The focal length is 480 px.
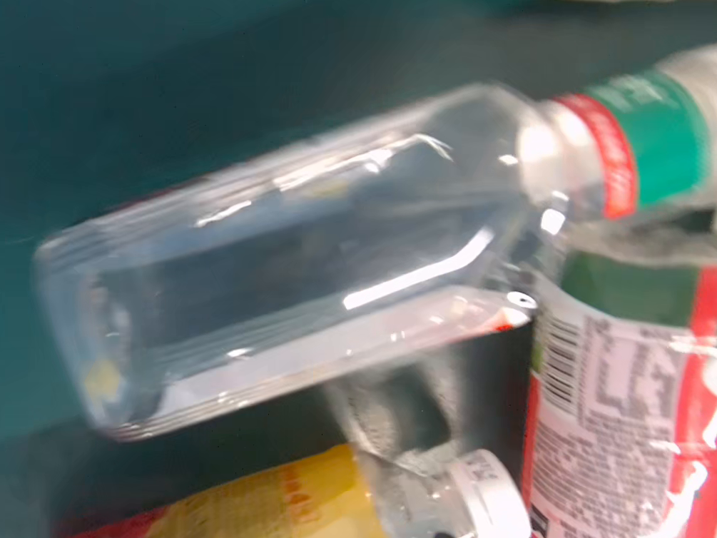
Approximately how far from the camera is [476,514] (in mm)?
161

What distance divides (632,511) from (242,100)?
0.562ft

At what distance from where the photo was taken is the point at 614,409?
15.6 cm

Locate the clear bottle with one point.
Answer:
[299,256]

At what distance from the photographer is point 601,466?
6.35 inches

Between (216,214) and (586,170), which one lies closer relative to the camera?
(216,214)

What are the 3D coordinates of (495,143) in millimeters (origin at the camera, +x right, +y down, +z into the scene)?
(34, -30, 132)

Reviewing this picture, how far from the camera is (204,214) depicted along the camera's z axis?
0.11 m

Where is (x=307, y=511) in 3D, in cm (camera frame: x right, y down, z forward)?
(-1.6, 6.7, 14.1)

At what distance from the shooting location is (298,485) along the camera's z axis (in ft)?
0.50

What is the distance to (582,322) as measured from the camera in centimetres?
15.1

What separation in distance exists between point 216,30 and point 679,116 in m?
0.13

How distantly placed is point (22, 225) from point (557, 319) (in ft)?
0.58

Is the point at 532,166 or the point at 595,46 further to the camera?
the point at 595,46

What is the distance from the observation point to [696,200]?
0.483ft

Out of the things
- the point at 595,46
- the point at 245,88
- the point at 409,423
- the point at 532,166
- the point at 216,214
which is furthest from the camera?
the point at 409,423

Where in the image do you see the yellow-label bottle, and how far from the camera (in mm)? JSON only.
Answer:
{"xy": [245, 516], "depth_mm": 146}

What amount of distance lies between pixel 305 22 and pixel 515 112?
0.07 meters

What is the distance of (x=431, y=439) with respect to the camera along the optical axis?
0.20 metres
